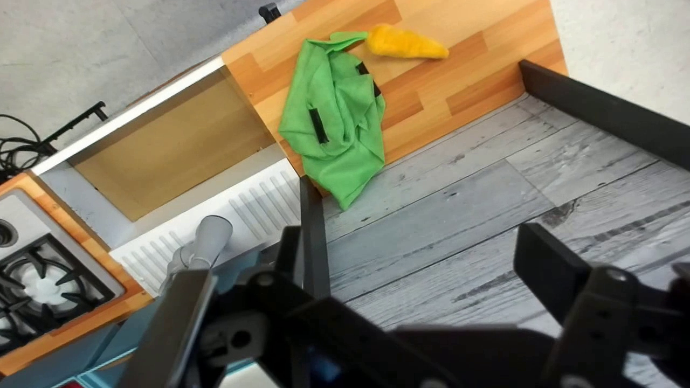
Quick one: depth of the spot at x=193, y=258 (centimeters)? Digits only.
52.2
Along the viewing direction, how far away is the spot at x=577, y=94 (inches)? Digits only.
16.9
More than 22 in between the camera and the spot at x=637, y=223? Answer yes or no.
no
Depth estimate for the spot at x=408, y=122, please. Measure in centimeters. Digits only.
54.6
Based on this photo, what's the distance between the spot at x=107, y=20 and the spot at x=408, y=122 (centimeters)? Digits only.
83.6
